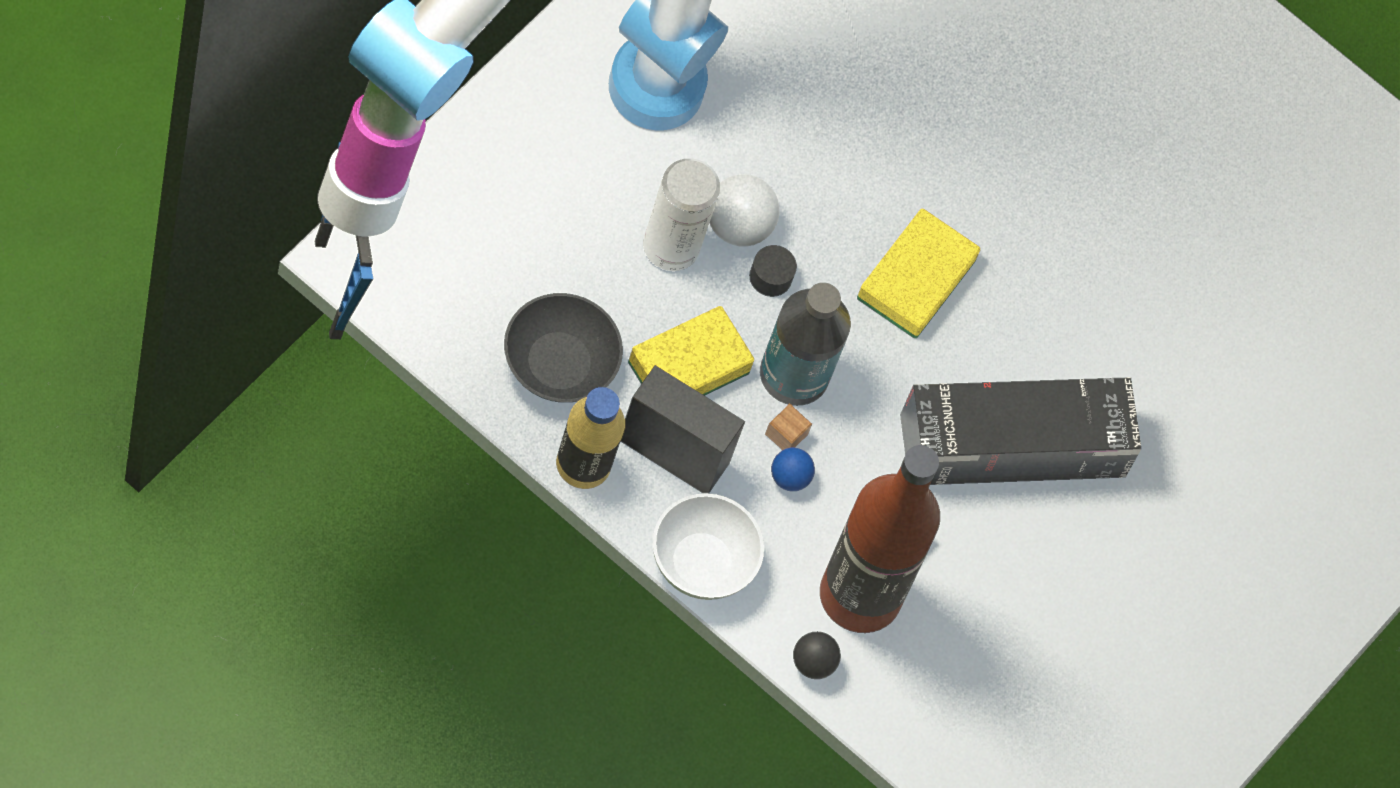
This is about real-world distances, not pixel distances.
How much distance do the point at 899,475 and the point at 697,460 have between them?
0.914ft

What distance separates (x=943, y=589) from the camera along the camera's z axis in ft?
16.178

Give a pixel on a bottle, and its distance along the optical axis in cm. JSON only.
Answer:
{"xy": [883, 545], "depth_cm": 473.0}

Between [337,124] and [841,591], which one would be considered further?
[337,124]

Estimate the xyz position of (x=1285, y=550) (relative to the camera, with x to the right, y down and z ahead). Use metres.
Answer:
(0.535, 0.143, 4.997)

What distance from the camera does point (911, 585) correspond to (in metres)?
4.846

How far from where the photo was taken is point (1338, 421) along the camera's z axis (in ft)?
16.598

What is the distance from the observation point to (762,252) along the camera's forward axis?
16.449ft

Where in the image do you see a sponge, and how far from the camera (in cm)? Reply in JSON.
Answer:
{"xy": [696, 353], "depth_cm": 495.6}

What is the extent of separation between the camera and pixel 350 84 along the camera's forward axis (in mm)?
5211

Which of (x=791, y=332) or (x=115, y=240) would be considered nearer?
(x=791, y=332)

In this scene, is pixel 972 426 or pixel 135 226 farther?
pixel 135 226

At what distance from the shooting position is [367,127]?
4.462 m

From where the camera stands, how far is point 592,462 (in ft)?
15.963

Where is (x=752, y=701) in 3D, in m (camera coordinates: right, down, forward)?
(0.054, 0.317, 5.629)

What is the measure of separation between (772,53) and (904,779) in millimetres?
728

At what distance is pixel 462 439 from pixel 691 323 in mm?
780

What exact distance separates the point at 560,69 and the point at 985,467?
555 millimetres

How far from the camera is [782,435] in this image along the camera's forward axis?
4941 millimetres
